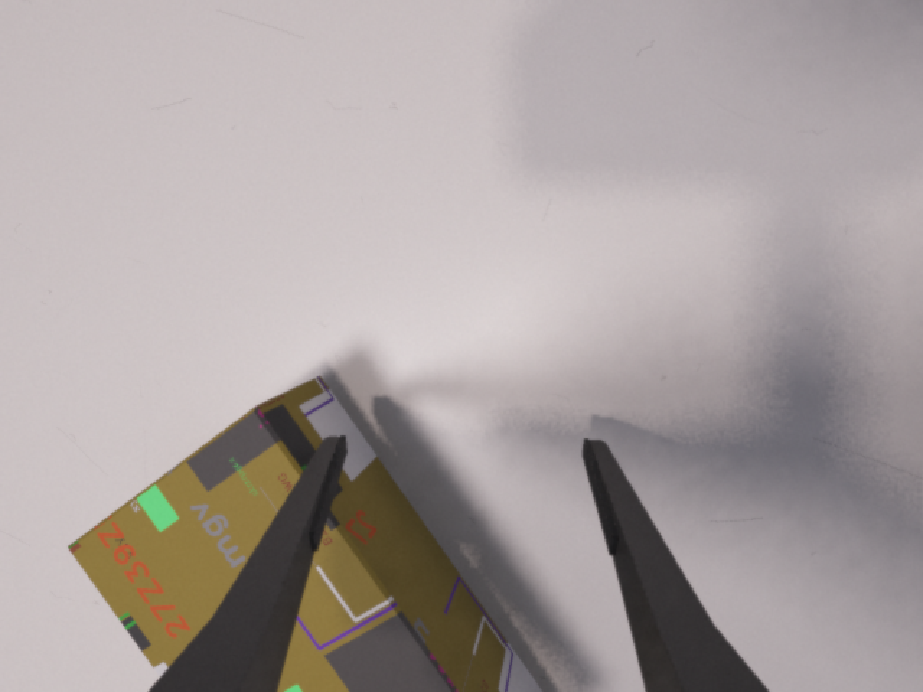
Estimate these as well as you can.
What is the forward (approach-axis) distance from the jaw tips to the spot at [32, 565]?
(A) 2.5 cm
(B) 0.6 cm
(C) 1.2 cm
A
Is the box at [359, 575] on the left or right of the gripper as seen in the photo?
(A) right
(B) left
B
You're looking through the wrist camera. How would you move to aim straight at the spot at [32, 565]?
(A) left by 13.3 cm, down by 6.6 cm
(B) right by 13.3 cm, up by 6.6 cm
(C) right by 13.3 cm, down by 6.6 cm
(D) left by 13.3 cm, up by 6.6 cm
A
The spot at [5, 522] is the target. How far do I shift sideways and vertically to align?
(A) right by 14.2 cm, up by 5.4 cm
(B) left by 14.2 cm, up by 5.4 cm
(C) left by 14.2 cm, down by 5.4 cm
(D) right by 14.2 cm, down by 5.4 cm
C
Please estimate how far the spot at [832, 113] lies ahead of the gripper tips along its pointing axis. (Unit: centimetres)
2.5 cm
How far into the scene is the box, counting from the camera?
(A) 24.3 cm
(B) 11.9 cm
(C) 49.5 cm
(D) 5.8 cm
B
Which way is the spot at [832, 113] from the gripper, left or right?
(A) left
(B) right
B
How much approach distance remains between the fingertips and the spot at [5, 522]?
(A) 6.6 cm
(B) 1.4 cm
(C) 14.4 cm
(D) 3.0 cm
D
